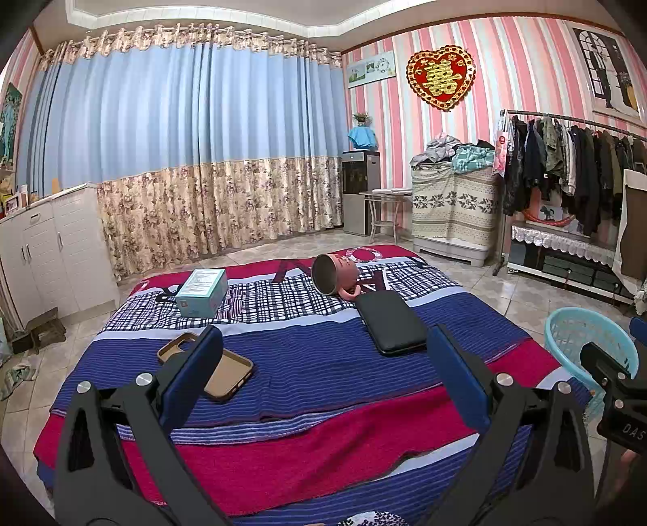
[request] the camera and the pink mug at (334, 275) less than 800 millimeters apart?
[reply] Yes
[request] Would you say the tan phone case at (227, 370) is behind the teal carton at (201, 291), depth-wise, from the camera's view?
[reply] No
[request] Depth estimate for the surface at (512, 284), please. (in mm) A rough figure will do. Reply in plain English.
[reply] The depth is 1488 millimeters.
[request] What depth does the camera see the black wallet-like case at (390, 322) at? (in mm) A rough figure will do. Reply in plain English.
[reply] 356 millimeters or so.
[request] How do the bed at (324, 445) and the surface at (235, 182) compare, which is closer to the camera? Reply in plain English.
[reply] The bed at (324, 445), by the look of it.
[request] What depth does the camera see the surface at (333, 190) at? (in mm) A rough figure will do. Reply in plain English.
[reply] The camera is 3106 millimeters from the surface at (333, 190).
